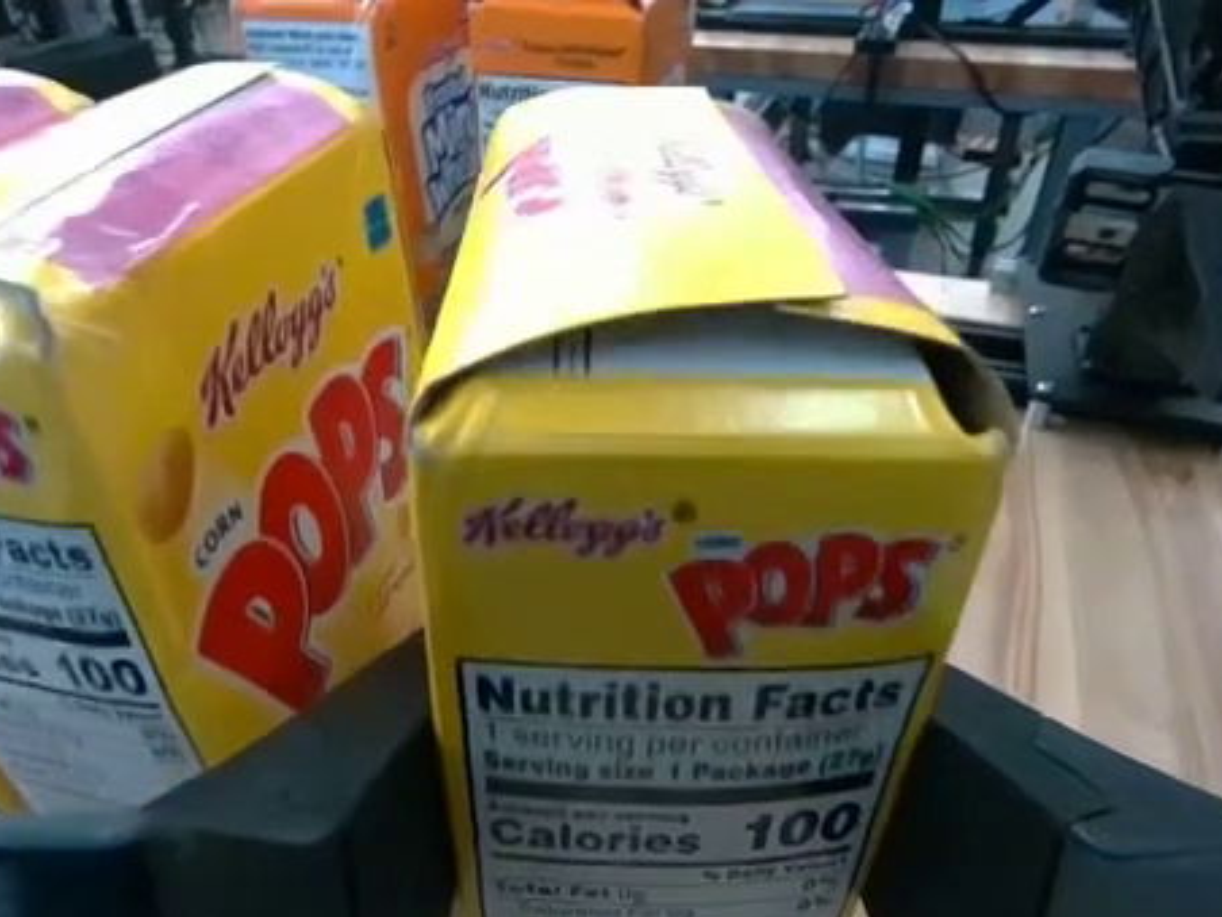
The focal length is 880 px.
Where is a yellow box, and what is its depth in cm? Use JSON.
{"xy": [693, 488], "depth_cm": 6.1}
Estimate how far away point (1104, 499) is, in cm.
47.4
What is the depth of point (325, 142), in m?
0.115
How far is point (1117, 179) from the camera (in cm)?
33.0
